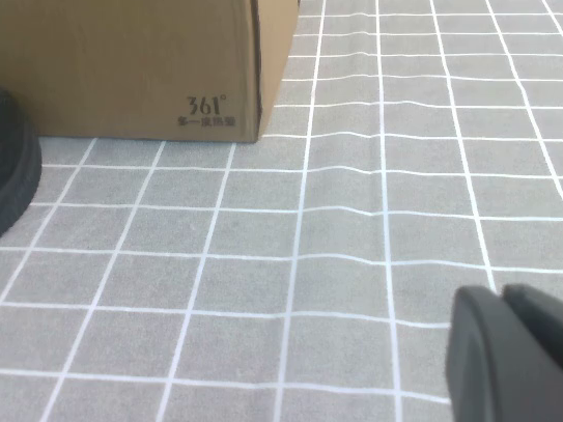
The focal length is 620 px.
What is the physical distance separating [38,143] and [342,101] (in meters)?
0.209

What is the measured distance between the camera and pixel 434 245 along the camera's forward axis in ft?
1.079

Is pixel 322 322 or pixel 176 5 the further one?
pixel 176 5

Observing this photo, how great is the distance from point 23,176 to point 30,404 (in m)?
0.149

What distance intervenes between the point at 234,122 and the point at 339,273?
0.443 ft

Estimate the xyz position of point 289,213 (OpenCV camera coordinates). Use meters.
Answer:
(0.005, 0.001, 0.352)

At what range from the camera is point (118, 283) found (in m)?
0.314

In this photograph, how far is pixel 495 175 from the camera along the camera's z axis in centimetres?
37.4

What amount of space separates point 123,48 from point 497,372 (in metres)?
0.336

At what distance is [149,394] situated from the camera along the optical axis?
0.263 m

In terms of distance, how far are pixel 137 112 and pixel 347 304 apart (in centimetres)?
19.4

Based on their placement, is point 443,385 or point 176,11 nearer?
point 443,385

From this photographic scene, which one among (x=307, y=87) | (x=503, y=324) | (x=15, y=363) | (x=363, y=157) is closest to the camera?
(x=503, y=324)

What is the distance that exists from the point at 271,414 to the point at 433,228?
0.463 ft

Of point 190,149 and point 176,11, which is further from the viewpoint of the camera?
point 190,149

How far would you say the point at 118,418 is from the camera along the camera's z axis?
0.254 meters

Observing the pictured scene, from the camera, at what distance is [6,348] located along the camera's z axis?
0.284 m

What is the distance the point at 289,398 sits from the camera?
0.259 m

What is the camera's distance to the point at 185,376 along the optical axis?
26.9cm

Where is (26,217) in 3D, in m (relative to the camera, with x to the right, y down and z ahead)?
(-0.148, 0.004, 0.358)

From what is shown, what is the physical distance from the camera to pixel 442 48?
508 mm

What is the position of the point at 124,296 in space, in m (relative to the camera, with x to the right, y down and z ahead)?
(-0.078, 0.042, 0.307)

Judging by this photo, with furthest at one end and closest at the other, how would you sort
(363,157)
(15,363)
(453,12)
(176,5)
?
(453,12)
(363,157)
(176,5)
(15,363)
